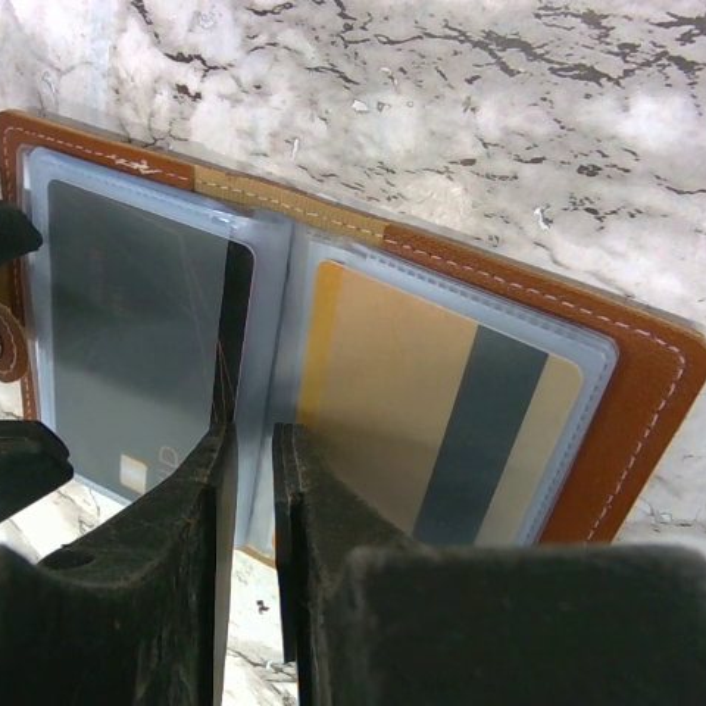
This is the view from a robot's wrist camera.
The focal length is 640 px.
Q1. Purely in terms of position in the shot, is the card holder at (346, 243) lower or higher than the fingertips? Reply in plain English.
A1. In the shot, the card holder at (346, 243) appears higher than the fingertips.

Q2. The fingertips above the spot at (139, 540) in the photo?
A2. Yes.

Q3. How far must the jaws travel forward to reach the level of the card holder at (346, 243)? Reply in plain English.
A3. To be level with the card holder at (346, 243), the gripper must still advance 1.4cm.

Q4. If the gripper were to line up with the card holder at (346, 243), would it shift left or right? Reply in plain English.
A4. To grasp the card holder at (346, 243), the jaws have to slide right.

